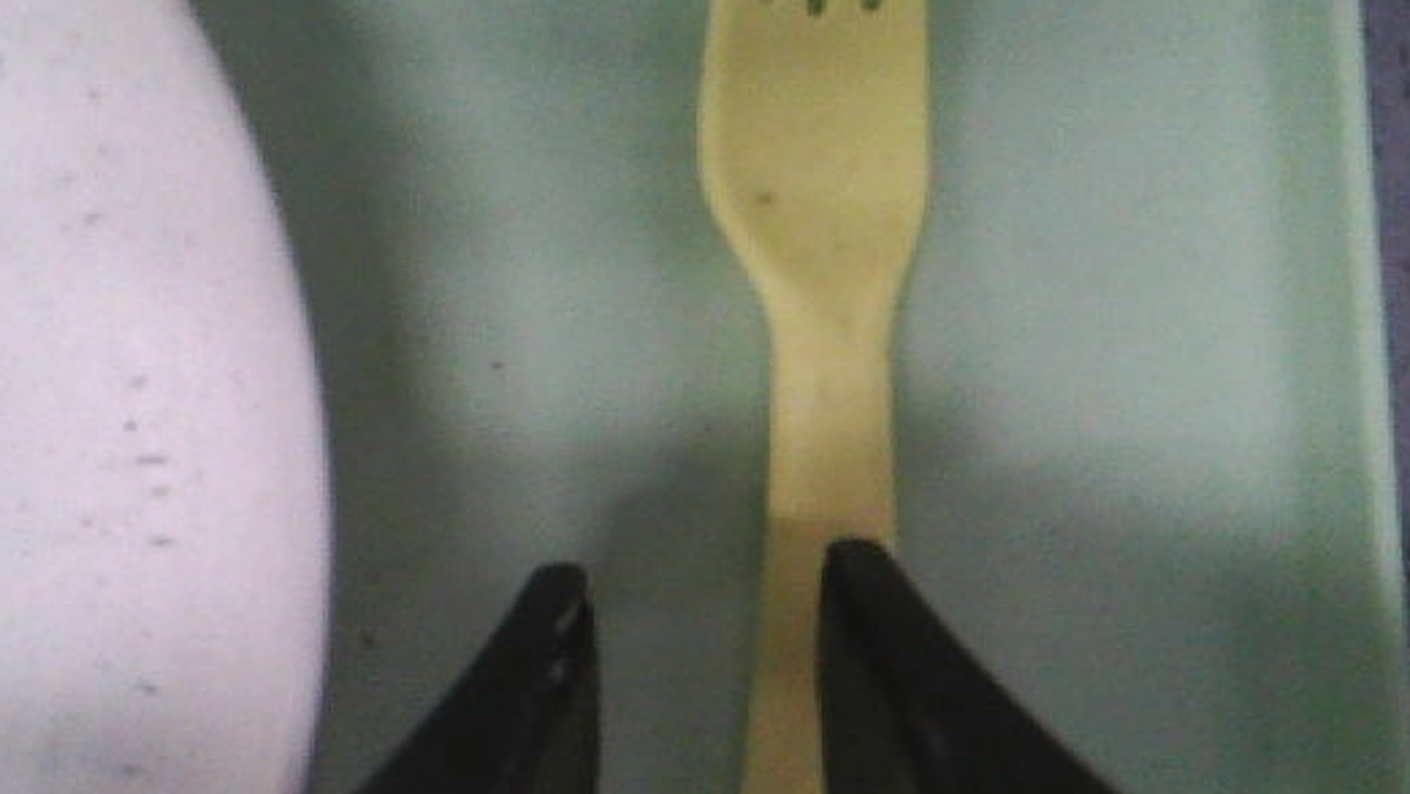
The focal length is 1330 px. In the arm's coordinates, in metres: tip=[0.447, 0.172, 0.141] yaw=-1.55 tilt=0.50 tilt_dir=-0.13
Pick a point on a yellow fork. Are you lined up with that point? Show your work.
Yellow fork: at (817, 77)
Where the gripper would land: (712, 628)
Gap right in the picture ≈ 0.012 m
Gap up in the picture ≈ 0.059 m
Picture right, in the arm's axes = (cos(yaw), sin(yaw)) = (cos(-1.55), sin(-1.55)) = (0.021, -1.000)
Picture up, in the arm's axes = (-sin(yaw), cos(yaw)) = (1.000, 0.021)
Move = gap right * picture right + gap up * picture up = 0.012 * (0.021, -1.000) + 0.059 * (1.000, 0.021) = (0.059, -0.011) m
New position = tip + move = (0.447, 0.172) + (0.059, -0.011) = (0.506, 0.161) m
Length of the move = sqrt(0.059^2 + (-0.011)^2) = 0.060 m
Lined up (within 0.02 m)? 0.060 >= 0.02, so no
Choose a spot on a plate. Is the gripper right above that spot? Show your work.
Plate: at (82, 486)
Where the gripper would land: (712, 628)
Gap right in the picture ≈ -0.062 m
Gap up in the picture ≈ 0.016 m
Picture right, in the arm's axes = (cos(yaw), sin(yaw)) = (cos(-1.55), sin(-1.55)) = (0.021, -1.000)
Picture up, in the arm's axes = (-sin(yaw), cos(yaw)) = (1.000, 0.021)
Move = gap right * picture right + gap up * picture up = -0.062 * (0.021, -1.000) + 0.016 * (1.000, 0.021) = (0.015, 0.062) m
New position = tip + move = (0.447, 0.172) + (0.015, 0.062) = (0.462, 0.234) m
Length of the move = sqrt(0.015^2 + 0.062^2) = 0.064 m
Lined up (within 0.02 m)? 0.064 >= 0.02, so no
